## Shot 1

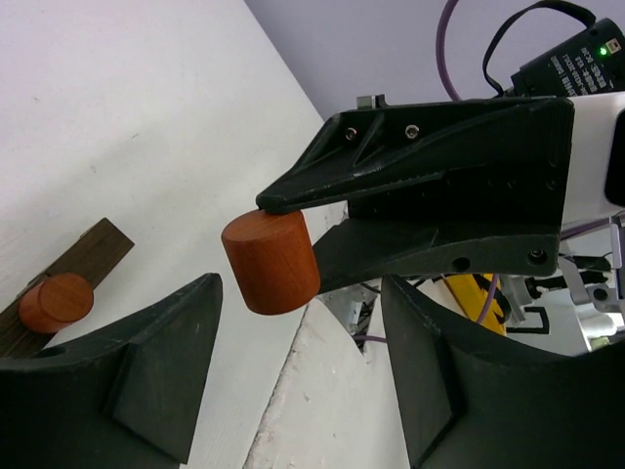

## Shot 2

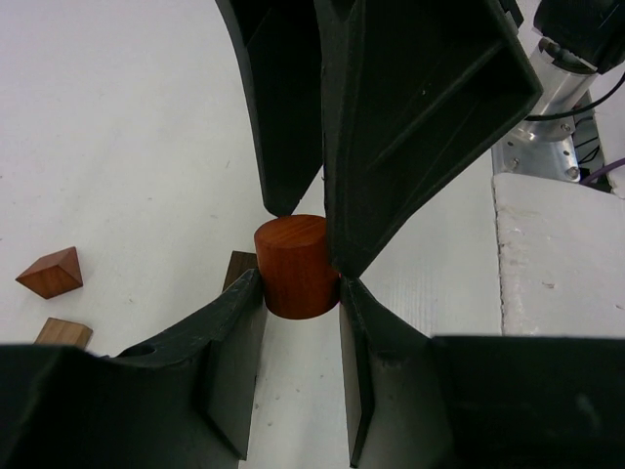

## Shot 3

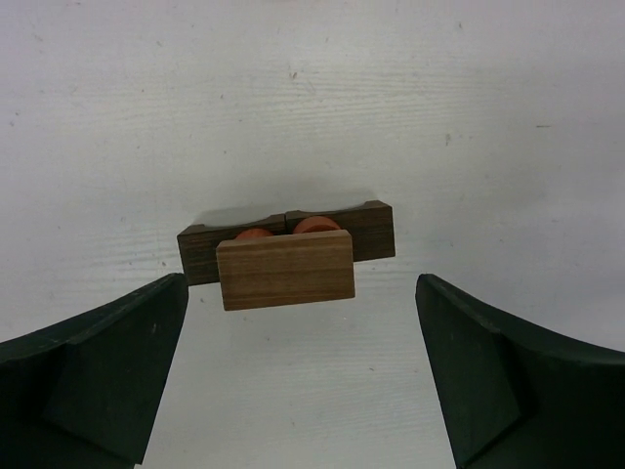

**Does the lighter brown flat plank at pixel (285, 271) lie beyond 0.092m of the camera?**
yes

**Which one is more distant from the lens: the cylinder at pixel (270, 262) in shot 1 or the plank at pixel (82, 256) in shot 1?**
the plank

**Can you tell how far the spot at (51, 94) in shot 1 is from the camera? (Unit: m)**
roughly 0.325m

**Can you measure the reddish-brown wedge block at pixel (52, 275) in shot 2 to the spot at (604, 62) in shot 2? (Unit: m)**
roughly 0.515m

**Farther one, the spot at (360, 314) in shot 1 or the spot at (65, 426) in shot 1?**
the spot at (360, 314) in shot 1

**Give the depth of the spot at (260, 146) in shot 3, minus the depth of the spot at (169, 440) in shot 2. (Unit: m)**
0.170m

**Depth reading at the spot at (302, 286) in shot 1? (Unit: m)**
roughly 0.143m

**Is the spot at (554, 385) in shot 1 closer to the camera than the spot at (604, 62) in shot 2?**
yes

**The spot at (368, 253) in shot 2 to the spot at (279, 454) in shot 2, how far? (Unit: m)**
roughly 0.197m

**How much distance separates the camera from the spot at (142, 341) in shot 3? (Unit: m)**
roughly 0.113m

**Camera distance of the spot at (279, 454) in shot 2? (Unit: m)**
roughly 0.262m

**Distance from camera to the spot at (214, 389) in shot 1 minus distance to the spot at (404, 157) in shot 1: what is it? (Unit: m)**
roughly 0.179m

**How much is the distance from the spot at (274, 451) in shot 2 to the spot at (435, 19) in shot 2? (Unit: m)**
roughly 0.270m

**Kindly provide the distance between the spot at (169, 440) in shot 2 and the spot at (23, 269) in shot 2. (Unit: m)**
roughly 0.354m

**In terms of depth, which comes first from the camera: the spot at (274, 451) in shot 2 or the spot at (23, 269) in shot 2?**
the spot at (274, 451) in shot 2

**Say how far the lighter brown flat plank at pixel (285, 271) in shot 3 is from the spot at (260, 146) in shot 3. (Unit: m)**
roughly 0.094m

